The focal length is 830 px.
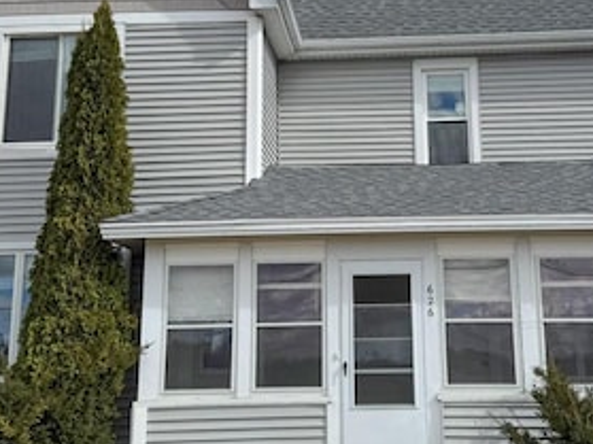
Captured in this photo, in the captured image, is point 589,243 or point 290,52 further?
point 290,52

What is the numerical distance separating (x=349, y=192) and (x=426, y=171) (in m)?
1.48

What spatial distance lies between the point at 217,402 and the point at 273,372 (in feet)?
1.97

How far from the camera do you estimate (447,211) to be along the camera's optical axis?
8299mm

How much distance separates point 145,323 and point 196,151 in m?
2.35

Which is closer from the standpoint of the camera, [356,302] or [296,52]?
[356,302]

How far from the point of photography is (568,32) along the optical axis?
10.7 metres

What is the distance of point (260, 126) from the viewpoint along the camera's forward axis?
33.2 feet

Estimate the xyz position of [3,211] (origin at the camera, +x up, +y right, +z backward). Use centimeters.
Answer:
(15, -342, -1001)

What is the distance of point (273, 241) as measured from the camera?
28.3ft

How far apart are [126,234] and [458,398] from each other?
11.9 feet

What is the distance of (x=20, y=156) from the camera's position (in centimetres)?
1007

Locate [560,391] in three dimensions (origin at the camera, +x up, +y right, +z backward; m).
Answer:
(-1.42, 2.22, -7.00)

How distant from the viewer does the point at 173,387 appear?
27.9ft

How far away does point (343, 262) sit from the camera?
8.58 m

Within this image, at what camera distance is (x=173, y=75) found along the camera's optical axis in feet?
33.1

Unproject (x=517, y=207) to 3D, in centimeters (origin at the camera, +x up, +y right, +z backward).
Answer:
(16, 227, -837)

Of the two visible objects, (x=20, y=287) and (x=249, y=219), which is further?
(x=20, y=287)

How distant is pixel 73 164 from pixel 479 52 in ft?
18.3

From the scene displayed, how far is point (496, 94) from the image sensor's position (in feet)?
36.4

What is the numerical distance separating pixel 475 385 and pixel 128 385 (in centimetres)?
366
